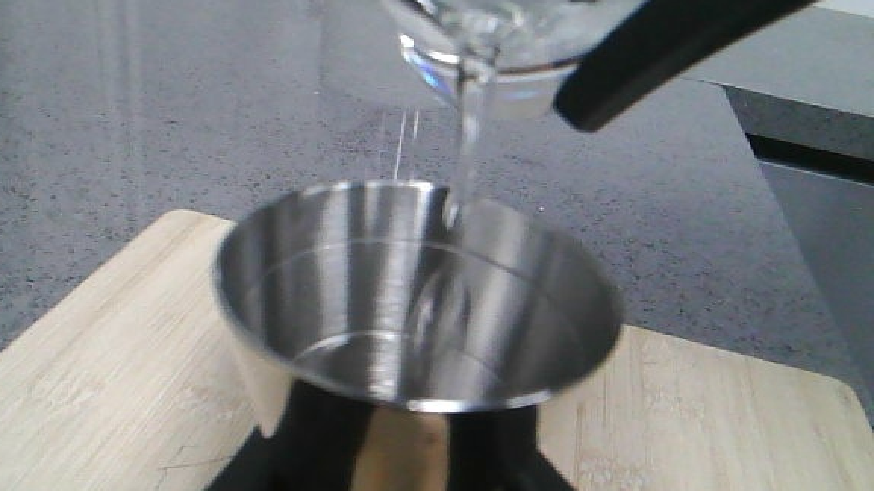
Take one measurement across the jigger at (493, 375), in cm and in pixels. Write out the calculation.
Actual size: about 4.2 cm
Opposite edges: (270, 445), (616, 337)
Size in the image = sqrt((616 - 270)^2 + (445 - 337)^2) = 362 px
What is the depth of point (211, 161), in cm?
39.0
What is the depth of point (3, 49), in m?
0.472
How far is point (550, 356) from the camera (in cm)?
10.0
